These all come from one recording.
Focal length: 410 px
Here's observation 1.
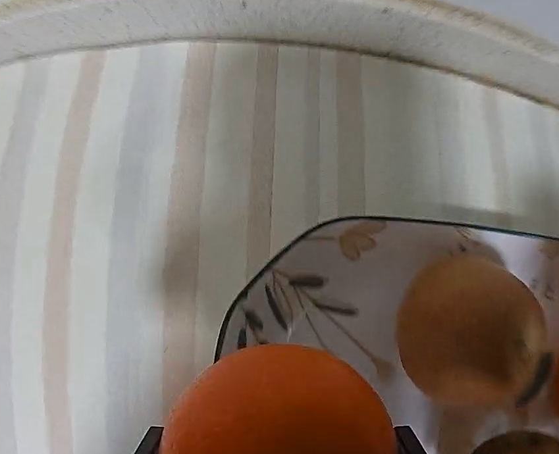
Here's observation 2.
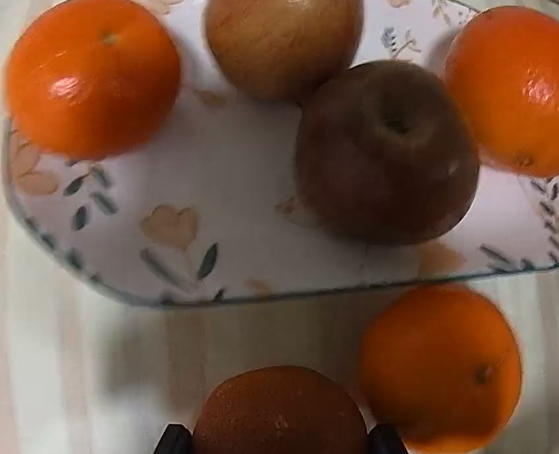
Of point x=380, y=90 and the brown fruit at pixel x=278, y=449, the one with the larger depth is point x=380, y=90.
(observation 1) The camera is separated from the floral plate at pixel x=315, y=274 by 17.4 cm.
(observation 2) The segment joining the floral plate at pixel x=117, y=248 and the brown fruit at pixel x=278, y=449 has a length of 8.5 cm.
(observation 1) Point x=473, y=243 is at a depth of 17.9 cm.
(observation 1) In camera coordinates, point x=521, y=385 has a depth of 12.6 cm.
